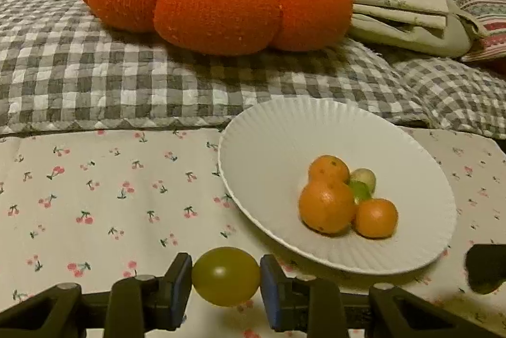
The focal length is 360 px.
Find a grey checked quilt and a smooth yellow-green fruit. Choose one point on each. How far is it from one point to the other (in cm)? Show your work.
Grey checked quilt: pixel (40, 77), depth: about 32.5 cm
Smooth yellow-green fruit: pixel (226, 277), depth: about 14.4 cm
Offset in the image plane: about 24.3 cm
Depth offset = 32.5 - 14.4 = 18.1 cm
Straight-line distance = sqrt(offset in the image plane^2 + depth offset^2) = sqrt(24.3^2 + 18.1^2) = 30.3 cm
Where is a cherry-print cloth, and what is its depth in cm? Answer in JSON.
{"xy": [40, 201], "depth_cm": 27.3}
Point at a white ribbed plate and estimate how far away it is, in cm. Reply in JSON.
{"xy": [260, 144], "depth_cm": 31.9}
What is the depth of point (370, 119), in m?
0.352
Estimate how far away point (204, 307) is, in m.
0.223
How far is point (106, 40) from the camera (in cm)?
36.5
